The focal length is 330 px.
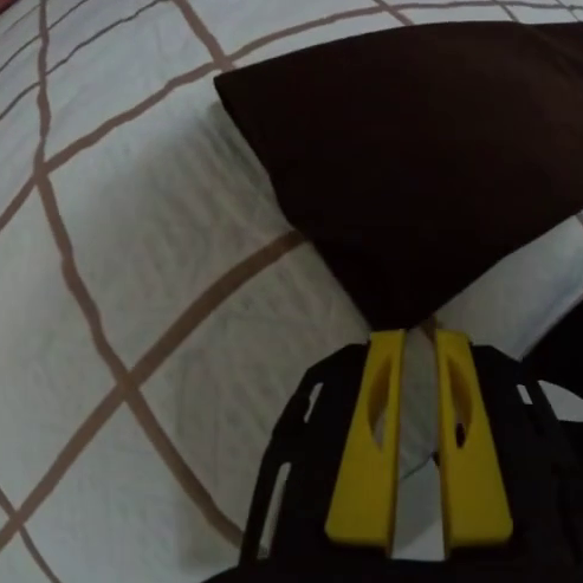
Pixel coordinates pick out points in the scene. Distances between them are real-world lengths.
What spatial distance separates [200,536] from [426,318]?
25.0 cm

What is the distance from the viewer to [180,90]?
32.1 cm

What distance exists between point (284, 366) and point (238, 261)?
0.086 metres

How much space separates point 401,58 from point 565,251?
10.22 inches

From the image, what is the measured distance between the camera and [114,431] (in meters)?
0.245

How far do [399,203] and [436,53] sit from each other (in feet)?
0.659

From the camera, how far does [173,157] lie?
0.296 meters

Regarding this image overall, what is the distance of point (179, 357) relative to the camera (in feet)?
0.819

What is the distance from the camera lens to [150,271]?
267 mm

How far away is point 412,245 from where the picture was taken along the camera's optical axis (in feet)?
0.787

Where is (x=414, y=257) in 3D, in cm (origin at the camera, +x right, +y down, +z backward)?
(9.1, -2.8, -23.9)

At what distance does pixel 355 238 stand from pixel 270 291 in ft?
0.242

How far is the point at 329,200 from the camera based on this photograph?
0.252 m

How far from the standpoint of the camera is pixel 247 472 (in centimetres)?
22.6

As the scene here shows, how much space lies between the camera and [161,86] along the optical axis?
0.325 metres

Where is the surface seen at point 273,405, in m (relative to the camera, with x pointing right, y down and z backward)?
(-0.015, 0.080, -0.234)

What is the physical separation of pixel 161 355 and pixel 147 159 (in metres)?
0.178

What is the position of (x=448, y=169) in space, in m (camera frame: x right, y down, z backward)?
(0.124, -0.107, -0.250)
